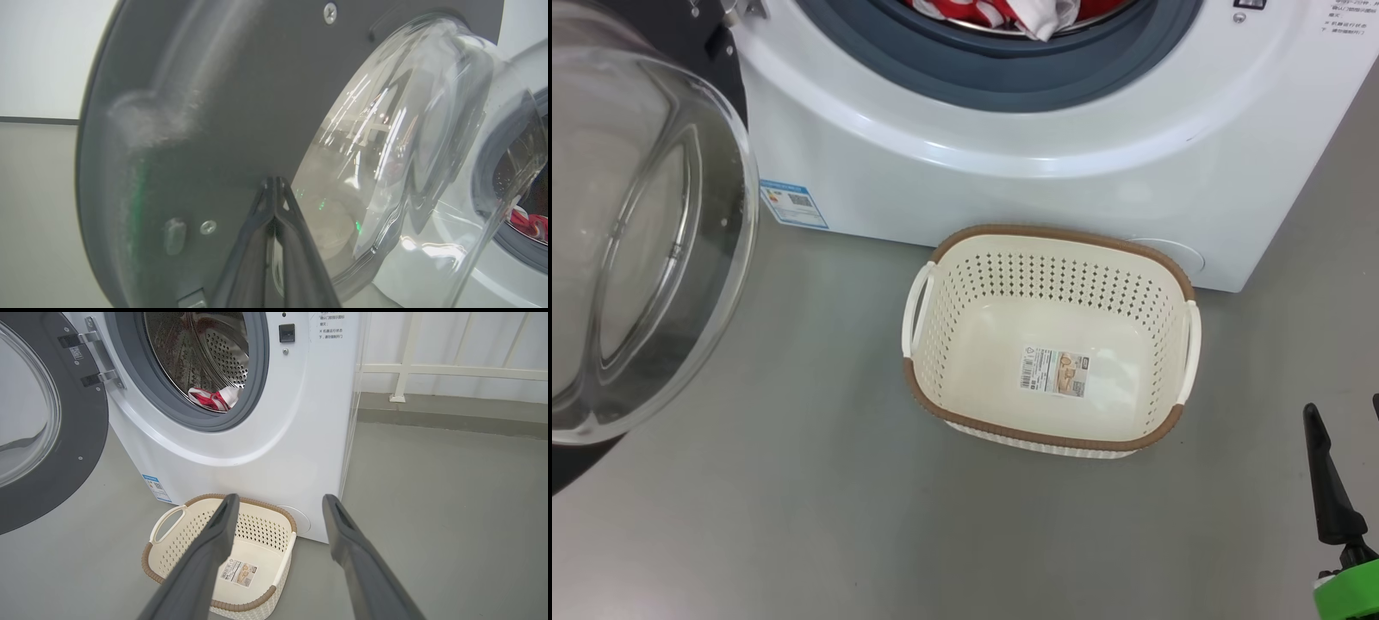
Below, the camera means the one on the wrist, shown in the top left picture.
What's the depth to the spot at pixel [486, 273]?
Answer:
38.4 centimeters
